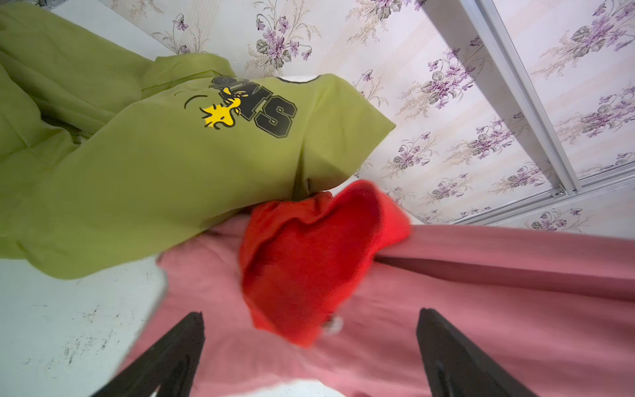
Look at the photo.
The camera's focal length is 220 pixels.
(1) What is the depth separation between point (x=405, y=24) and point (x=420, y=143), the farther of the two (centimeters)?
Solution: It's 19.8 cm farther away.
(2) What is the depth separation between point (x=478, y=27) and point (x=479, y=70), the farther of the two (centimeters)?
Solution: It's 11.9 cm farther away.
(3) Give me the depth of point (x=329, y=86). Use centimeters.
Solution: Depth: 25.3 cm.
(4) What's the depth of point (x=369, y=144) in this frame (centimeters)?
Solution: It's about 26.4 cm away.
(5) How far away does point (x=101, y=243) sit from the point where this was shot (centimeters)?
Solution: Looks like 20.2 cm.
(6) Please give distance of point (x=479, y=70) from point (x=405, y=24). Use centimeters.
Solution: They're about 19.1 cm apart.
